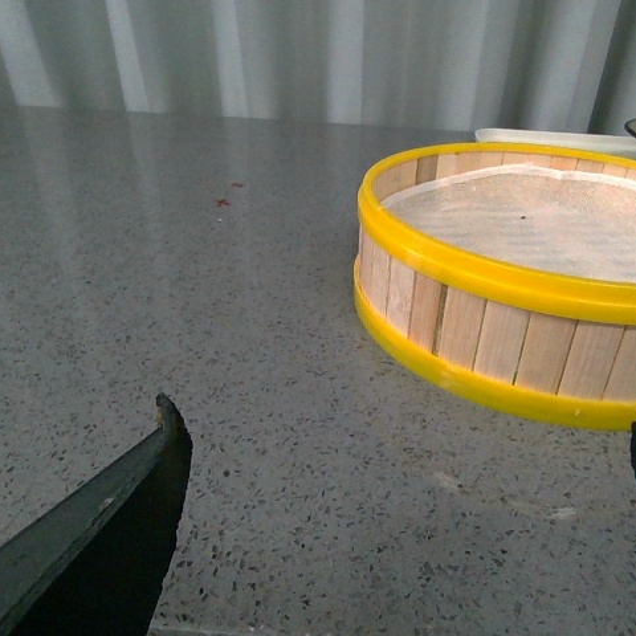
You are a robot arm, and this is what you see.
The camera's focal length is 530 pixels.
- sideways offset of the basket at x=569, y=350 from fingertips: right 7 cm
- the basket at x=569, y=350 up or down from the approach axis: down
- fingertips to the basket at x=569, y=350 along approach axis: 10 cm
